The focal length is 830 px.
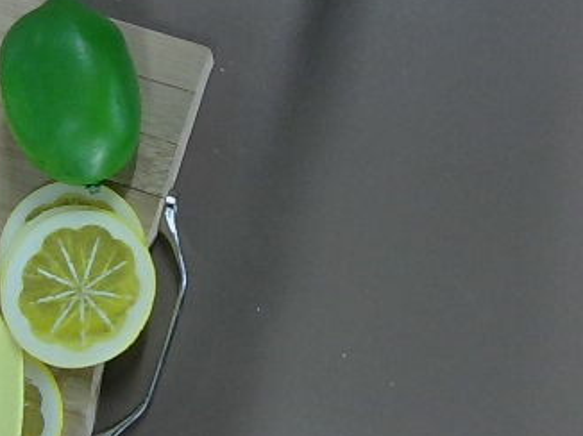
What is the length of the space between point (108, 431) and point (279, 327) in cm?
8.0

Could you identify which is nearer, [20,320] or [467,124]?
[20,320]

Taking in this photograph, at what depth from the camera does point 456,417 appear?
1.133 feet

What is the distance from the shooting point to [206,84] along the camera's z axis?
1.148ft

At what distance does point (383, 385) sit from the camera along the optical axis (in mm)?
345

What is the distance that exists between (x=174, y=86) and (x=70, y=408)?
13.4 cm

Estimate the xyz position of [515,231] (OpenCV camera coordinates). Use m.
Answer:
(0.093, 0.005, 0.352)

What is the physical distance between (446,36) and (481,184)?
0.066 metres

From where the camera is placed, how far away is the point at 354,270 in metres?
0.348

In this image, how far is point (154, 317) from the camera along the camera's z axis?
1.121 ft

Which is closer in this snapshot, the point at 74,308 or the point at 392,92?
the point at 74,308

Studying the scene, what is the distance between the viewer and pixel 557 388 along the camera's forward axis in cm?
34.8

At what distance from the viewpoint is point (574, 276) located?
13.85 inches

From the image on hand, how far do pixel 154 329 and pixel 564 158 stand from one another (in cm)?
18.6

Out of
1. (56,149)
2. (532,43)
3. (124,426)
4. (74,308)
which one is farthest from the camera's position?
(532,43)

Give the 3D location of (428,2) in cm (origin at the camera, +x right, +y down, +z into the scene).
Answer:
(5.9, -9.4, 35.7)

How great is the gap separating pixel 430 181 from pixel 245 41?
0.098m

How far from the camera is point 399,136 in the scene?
353mm

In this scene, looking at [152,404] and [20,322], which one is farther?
[152,404]

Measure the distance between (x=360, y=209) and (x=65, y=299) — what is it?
0.125 meters

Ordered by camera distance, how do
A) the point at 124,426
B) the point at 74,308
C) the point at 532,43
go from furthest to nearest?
the point at 532,43, the point at 124,426, the point at 74,308

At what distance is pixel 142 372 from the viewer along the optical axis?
340 mm

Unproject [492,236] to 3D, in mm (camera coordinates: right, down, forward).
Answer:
(83, 7, 351)
